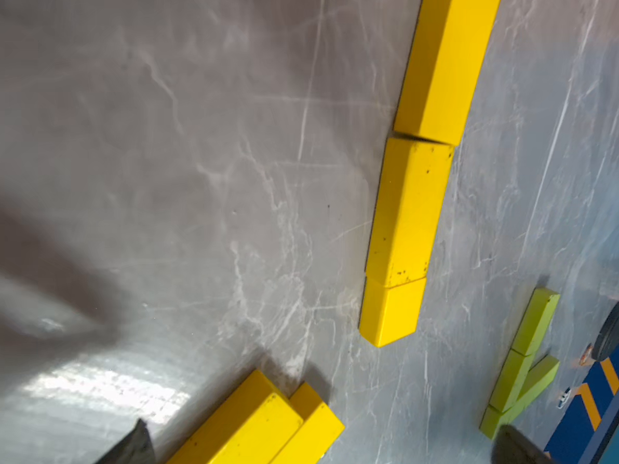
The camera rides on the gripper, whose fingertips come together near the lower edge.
(1) Would you need to slide right to line up with the small yellow block at [390, 306]?
Solution: Yes
(2) Tell me the along-axis distance from the gripper's tips to the small yellow block at [390, 306]. Round it.
Solution: 7 centimeters
